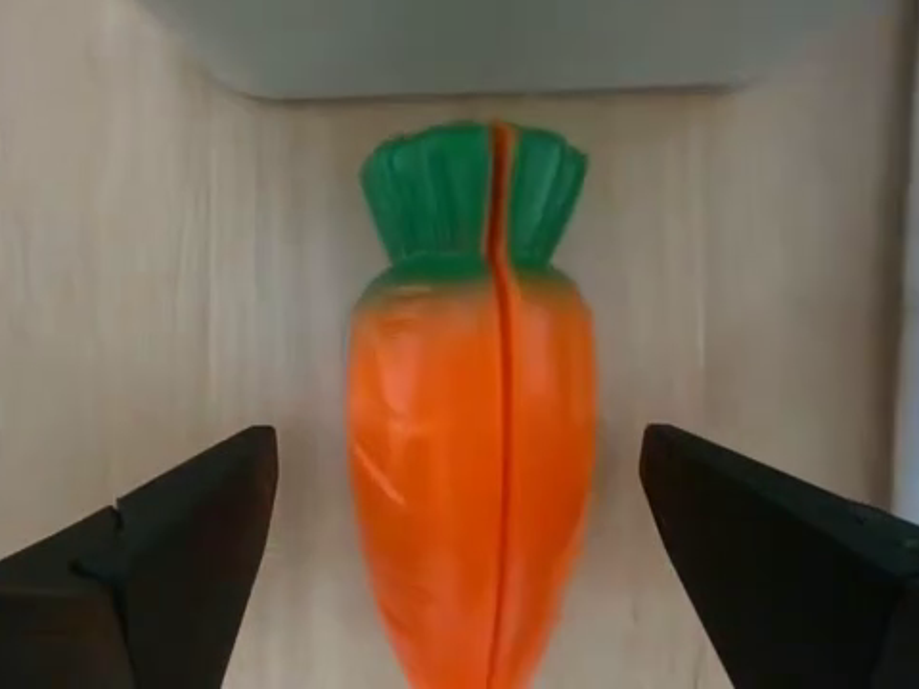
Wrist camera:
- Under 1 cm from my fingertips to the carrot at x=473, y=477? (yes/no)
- no
